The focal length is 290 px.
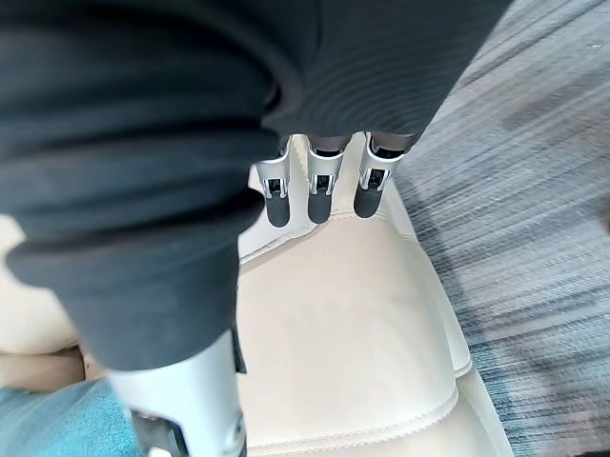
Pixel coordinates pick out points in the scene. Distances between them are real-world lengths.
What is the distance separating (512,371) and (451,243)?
0.237 m

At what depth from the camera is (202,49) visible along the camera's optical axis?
0.042 metres

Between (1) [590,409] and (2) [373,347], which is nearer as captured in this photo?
(2) [373,347]

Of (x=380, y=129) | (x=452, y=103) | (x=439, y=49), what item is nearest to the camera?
(x=439, y=49)

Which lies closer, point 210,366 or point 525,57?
point 210,366

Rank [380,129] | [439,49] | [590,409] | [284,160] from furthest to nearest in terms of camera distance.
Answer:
[590,409] > [284,160] > [380,129] > [439,49]

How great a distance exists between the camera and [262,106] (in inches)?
2.25

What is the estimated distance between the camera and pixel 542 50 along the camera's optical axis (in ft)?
1.567

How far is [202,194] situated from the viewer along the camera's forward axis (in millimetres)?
53

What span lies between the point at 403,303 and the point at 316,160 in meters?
0.185

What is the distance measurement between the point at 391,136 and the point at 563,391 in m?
0.582

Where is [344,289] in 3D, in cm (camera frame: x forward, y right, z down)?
(25.0, 4.1, 4.3)

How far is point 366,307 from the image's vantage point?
251mm

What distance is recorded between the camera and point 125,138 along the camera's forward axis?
0.140 feet

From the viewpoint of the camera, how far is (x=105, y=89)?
38 mm

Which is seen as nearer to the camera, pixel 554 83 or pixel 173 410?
pixel 173 410

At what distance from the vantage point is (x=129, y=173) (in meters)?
0.044

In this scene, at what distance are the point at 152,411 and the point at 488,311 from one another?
58.8cm

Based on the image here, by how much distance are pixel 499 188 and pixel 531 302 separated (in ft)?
0.659

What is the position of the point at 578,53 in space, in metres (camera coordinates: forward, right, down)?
(0.453, 0.455, -0.305)

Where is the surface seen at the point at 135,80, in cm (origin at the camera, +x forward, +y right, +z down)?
(3.9, -2.2, -2.2)

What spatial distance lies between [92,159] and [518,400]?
0.653m

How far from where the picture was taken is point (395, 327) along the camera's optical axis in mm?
258
